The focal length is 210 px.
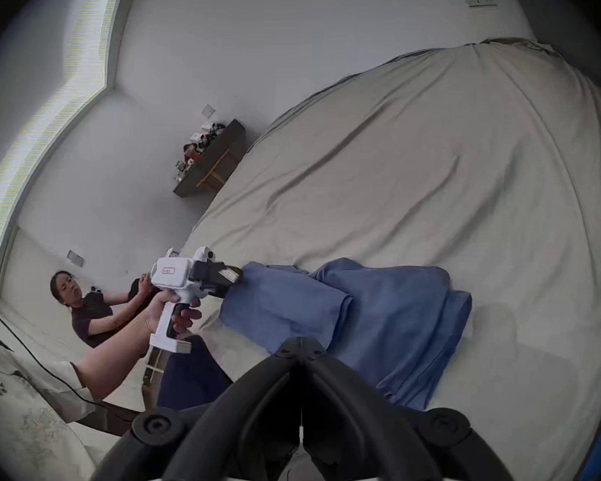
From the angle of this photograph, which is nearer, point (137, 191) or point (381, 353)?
point (381, 353)

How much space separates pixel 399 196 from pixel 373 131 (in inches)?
10.57

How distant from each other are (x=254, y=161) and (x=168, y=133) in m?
1.75

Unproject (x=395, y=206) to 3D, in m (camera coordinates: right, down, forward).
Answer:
(0.152, -0.056, 0.310)

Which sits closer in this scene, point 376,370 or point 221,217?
point 376,370

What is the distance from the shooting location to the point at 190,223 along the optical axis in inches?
86.17

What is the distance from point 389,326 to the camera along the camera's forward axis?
192mm

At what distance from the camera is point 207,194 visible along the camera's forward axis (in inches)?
89.44

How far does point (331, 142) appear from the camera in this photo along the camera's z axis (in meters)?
0.59

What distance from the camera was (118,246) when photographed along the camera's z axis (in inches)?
65.18

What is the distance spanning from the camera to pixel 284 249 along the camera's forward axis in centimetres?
43.4

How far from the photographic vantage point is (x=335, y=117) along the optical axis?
0.71 m

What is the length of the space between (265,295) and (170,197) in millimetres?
2287

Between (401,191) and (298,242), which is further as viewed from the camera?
(298,242)

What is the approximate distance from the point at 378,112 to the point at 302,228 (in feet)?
1.42

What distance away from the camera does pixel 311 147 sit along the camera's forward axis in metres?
0.66

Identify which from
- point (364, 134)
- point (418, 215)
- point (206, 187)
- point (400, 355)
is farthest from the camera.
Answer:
point (206, 187)

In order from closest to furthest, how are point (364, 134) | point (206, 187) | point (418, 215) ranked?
point (418, 215)
point (364, 134)
point (206, 187)

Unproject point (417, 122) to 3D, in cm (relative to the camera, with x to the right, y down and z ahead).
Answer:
(27.0, -27.9, 38.8)

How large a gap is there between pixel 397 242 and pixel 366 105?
0.59 metres

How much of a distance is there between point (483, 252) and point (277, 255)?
0.37 metres

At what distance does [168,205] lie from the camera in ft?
6.61

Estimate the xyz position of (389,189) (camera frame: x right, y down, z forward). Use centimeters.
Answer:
(15.6, -9.1, 33.9)
